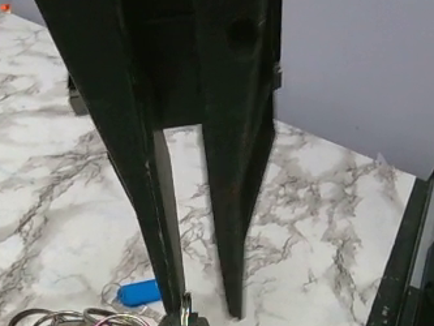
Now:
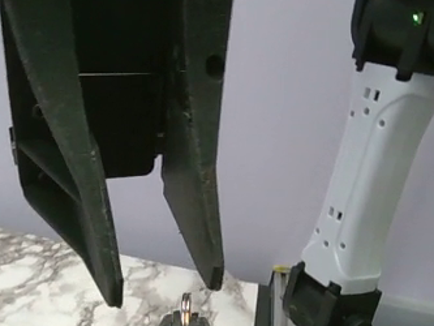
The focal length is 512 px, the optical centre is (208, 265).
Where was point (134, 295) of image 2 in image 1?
[275, 162]
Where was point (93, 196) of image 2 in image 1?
moved
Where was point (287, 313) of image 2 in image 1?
out of view
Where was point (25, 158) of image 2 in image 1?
moved
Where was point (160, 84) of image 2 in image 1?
moved
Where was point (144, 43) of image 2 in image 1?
moved
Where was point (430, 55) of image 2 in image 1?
moved
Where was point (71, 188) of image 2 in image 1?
moved
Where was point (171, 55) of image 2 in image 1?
moved
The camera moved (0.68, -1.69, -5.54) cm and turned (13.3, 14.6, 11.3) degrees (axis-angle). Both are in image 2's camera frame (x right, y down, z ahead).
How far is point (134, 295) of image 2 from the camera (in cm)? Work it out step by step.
Same point in image 1: (275, 162)
Lens distortion: small
Corrected for the turn = (275, 162) rotated by (-13.3, -14.6, -11.3) degrees = (135, 284)
Parallax in y = 284 - 295 = -11 px
Pixels from centre = 284 - 265 = 19 px
Depth = (focal length * move down - pixels from centre * move ahead) / parallax = (512 * (-1.69) - 19 * (-5.54)) / (-11) = (-865.28 - (-105.26)) / (-11) = -760.02 / (-11) = 69.1 cm
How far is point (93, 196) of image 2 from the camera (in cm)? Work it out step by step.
Same point in image 1: it moved, so can't triangulate
Depth: about 17.2 cm
